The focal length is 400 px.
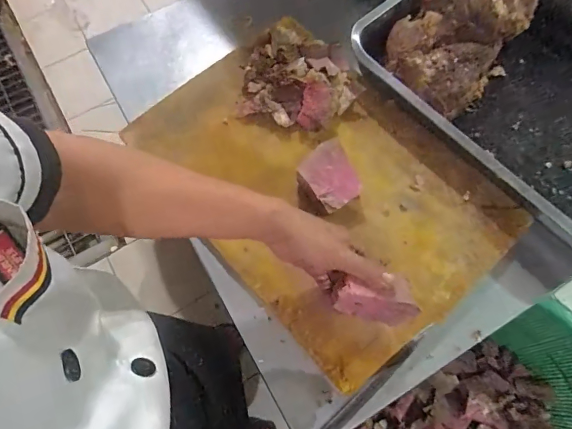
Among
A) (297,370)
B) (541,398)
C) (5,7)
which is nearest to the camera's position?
(297,370)

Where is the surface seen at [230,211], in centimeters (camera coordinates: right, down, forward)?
(-5.3, -0.3, 38.1)

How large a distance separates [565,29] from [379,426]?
704mm

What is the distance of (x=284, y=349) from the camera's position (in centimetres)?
48.1

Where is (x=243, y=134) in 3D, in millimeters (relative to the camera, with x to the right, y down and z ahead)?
(-60, -112, 567)

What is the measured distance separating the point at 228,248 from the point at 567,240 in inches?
16.83

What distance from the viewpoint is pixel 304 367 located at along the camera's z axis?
470mm

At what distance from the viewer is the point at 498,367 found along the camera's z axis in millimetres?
746

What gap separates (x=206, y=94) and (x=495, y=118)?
0.425m

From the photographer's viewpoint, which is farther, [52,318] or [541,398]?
[541,398]

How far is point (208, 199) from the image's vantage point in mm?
372

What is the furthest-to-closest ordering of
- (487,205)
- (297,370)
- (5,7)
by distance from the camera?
(5,7) → (487,205) → (297,370)

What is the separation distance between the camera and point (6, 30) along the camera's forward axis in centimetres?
173.5

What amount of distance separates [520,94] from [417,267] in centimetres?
32.7

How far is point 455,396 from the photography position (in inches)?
27.75

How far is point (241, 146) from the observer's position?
564 millimetres

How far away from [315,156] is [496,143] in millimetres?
277

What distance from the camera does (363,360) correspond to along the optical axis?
0.463 meters

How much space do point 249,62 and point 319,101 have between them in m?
0.133

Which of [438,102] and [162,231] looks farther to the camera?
[438,102]

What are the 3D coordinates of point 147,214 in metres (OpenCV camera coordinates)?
(-0.124, 0.000, 0.360)

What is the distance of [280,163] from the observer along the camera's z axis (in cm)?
55.3
